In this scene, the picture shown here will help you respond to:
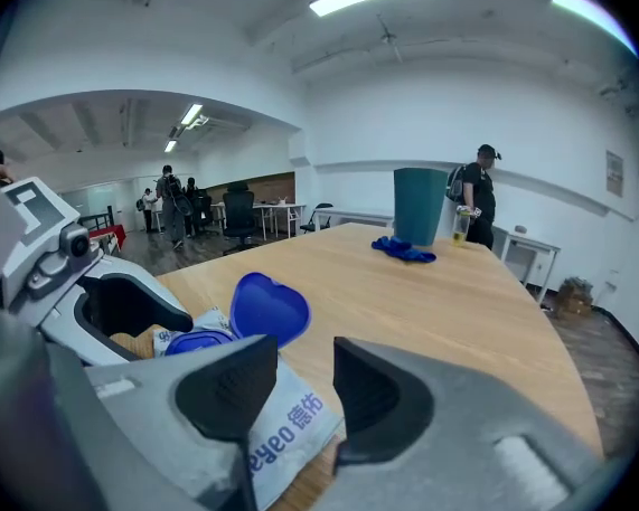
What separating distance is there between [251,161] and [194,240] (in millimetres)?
2367

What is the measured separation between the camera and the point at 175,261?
2.18m

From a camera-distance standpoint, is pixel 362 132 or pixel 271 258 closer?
pixel 271 258

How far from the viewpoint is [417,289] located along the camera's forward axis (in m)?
0.32

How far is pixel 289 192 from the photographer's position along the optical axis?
3383 mm

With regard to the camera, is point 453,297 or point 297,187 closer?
point 453,297

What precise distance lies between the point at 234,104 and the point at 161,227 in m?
5.06

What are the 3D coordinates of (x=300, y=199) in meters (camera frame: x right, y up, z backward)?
(-0.358, 1.077, -3.124)

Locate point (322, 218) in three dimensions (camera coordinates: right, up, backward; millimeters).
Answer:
(63, 645, -2904)

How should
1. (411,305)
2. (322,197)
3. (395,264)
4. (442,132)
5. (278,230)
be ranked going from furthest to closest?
1. (278,230)
2. (322,197)
3. (442,132)
4. (395,264)
5. (411,305)

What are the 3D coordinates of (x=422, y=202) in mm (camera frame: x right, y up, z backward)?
(366, 184, -538)

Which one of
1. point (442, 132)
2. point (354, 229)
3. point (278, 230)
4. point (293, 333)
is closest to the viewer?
point (293, 333)

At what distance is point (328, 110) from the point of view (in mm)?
2311

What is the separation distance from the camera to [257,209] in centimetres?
348.5

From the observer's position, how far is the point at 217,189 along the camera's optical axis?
473.5 centimetres

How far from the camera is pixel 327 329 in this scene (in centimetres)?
22.0

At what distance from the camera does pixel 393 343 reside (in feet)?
0.64

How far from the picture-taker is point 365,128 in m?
2.17

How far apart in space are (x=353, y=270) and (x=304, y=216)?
290.8 centimetres

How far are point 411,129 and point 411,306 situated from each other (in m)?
2.67

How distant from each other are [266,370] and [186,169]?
7.25 metres

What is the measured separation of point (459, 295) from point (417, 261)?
18.0cm

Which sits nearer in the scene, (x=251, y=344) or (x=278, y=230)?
(x=251, y=344)
